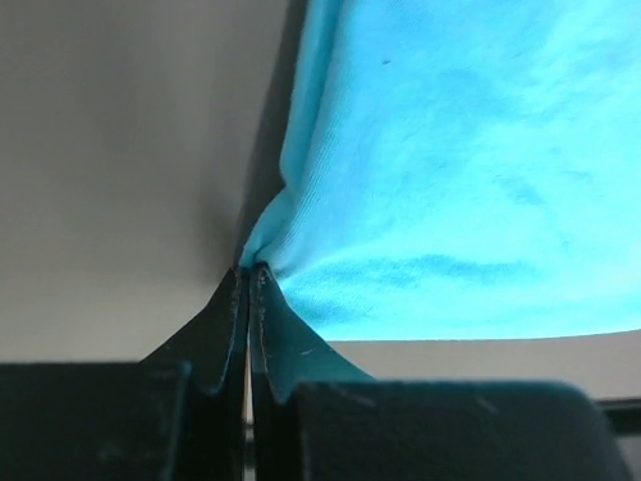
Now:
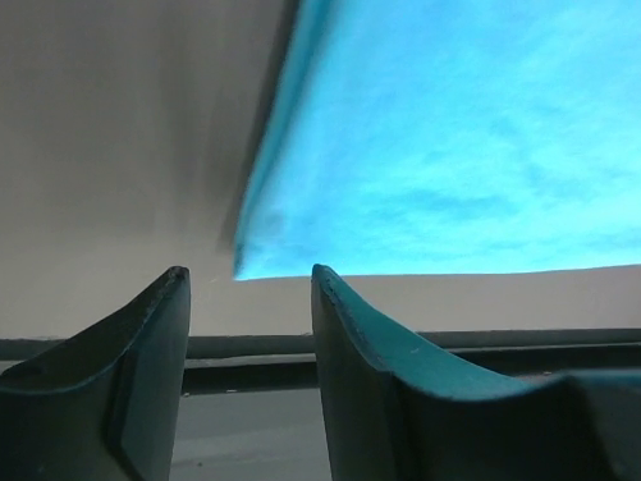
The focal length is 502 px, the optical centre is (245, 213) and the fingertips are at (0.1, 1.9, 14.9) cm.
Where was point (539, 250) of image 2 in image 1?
[564, 315]
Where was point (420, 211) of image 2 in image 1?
[436, 276]
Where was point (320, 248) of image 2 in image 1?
[326, 312]
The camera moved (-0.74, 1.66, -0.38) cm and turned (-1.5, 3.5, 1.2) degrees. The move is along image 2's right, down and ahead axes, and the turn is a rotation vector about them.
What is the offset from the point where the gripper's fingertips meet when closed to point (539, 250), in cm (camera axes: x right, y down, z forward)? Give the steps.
Match in image 1: (564, 315)
Lens distortion: small
With the camera's turn undone = (564, 315) rotated by (1.5, -3.5, -1.2) degrees = (523, 292)
Parallax in y = 292 − 250 = 42 px
Pixels from centre = 292 − 213 = 79 px
Depth = (focal length × move down − pixels from centre × move ahead) ÷ parallax = (502 × 1.66 − 79 × (-0.38)) ÷ 42 = (833.32 − (-30.02)) ÷ 42 = 863.34 ÷ 42 = 20.6 cm
Right of the camera = (x − centre x) × depth ÷ focal length = (539 − 245) × 20.6 ÷ 502 = 12.1 cm
Down from the camera = (y − centre y) × depth ÷ focal length = (250 − 213) × 20.6 ÷ 502 = 1.5 cm
Offset = (right, down, depth) − fingertips = (12.1, 1.5, 20.6) − (0.1, 1.9, 14.9) = (12.0, -0.4, 5.7) cm
If I closed now, would that point be between the fingertips? no
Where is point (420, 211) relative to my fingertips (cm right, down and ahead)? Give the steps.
Match in image 1: (436, 276)
Lens distortion: small
With the camera's turn undone = (436, 276) rotated by (1.5, -3.5, -1.2) degrees = (402, 258)
Parallax in y = 258 − 211 = 47 px
Pixels from centre = 258 − 213 = 45 px
Depth = (focal length × move down − pixels from centre × move ahead) ÷ parallax = (502 × 1.66 − 45 × (-0.38)) ÷ 47 = (833.32 − (-17.1)) ÷ 47 = 850.42 ÷ 47 = 18.1 cm
Right of the camera = (x − centre x) × depth ÷ focal length = (420 − 245) × 18.1 ÷ 502 = 6.3 cm
Down from the camera = (y − centre y) × depth ÷ focal length = (211 − 213) × 18.1 ÷ 502 = -0.1 cm
Offset = (right, down, depth) − fingertips = (6.3, -0.1, 18.1) − (0.1, 1.9, 14.9) = (6.2, -2.0, 3.2) cm
If I closed now, would that point be between the fingertips? no
